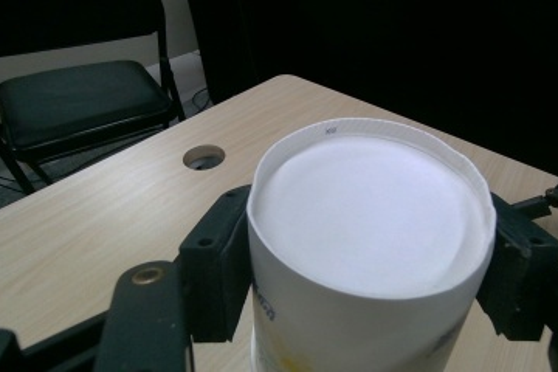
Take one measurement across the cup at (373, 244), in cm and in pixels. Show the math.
Real size ≈ 5.2 cm
Opposite edges: (250, 244), (492, 244)
Size in pixels = 492 - 250 = 242 px
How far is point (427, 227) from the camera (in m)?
0.079
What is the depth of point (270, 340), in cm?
8.2
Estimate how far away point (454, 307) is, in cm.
6.8
